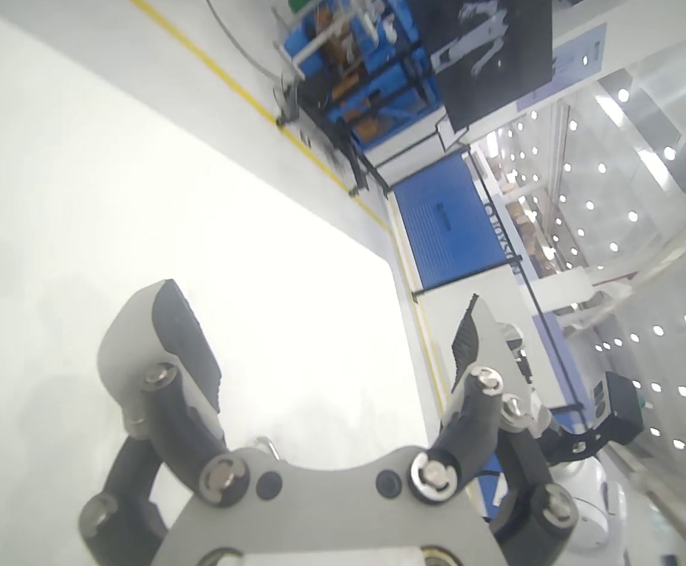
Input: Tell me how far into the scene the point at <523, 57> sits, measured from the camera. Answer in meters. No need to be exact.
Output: Approximately 1.97 meters.
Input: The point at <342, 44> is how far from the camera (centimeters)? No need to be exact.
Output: Approximately 249 centimeters.
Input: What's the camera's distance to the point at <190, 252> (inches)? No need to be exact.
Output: Approximately 12 inches.
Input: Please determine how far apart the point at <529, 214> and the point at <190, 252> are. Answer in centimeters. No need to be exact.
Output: Approximately 633 centimeters.
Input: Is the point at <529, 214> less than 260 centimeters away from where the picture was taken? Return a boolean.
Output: False
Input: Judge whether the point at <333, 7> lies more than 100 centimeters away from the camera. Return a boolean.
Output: True
